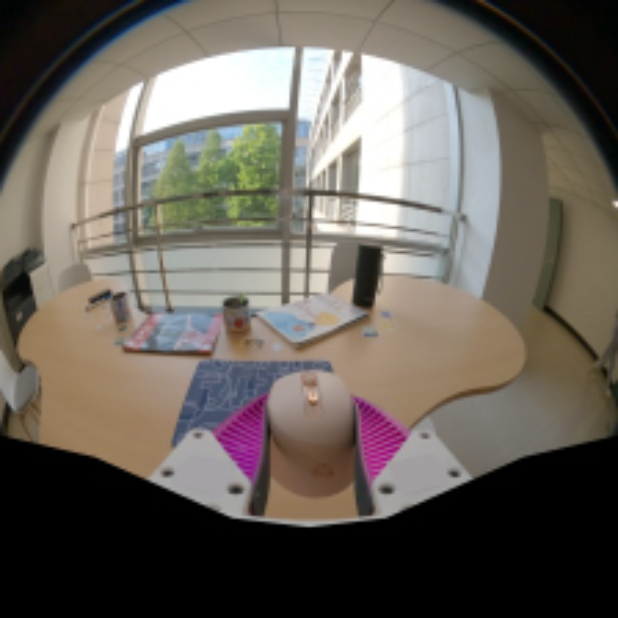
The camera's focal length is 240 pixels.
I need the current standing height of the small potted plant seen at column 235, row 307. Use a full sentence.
As it sits, the small potted plant seen at column 235, row 307 is 8.9cm tall.
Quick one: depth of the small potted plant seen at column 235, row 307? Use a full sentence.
The camera is separated from the small potted plant seen at column 235, row 307 by 59.6cm.
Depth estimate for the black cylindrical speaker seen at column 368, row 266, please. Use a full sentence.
The depth of the black cylindrical speaker seen at column 368, row 266 is 75.6cm.
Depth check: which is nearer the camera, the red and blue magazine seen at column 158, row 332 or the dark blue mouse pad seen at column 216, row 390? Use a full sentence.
Out of the red and blue magazine seen at column 158, row 332 and the dark blue mouse pad seen at column 216, row 390, closest to the camera is the dark blue mouse pad.
